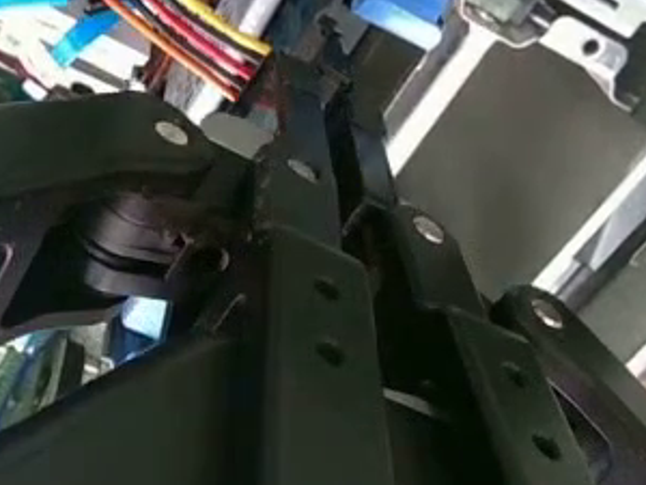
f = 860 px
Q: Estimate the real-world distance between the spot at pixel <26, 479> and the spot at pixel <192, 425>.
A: They're about 0.017 m apart.
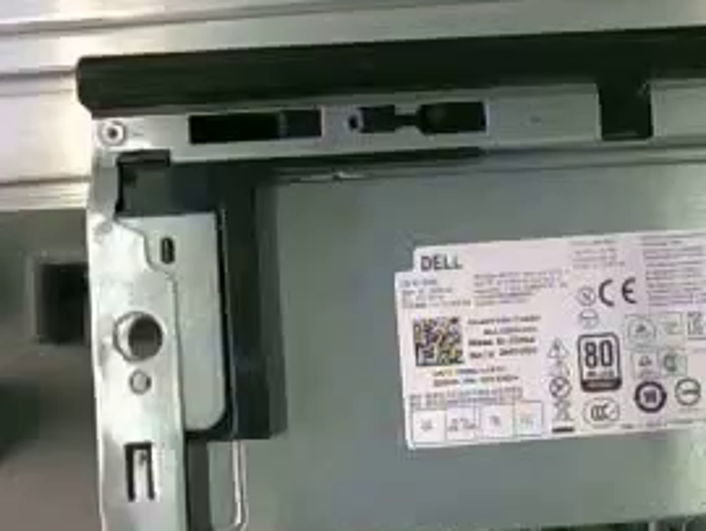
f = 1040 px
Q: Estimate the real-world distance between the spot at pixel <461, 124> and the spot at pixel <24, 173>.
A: They're about 0.221 m apart.
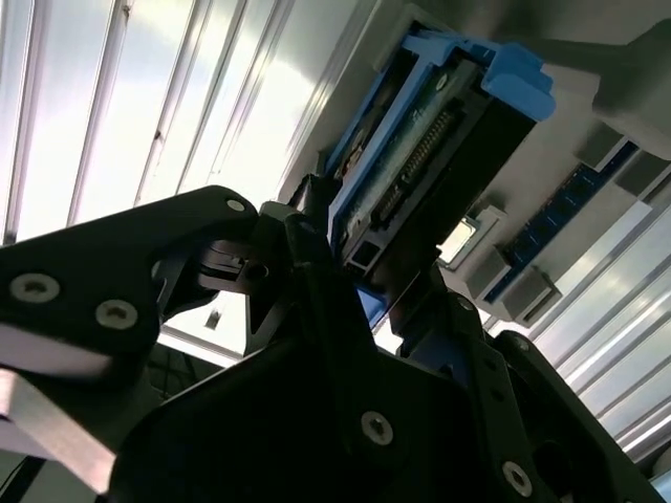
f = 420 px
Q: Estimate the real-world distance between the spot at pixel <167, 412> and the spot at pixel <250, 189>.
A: They're about 0.234 m apart.
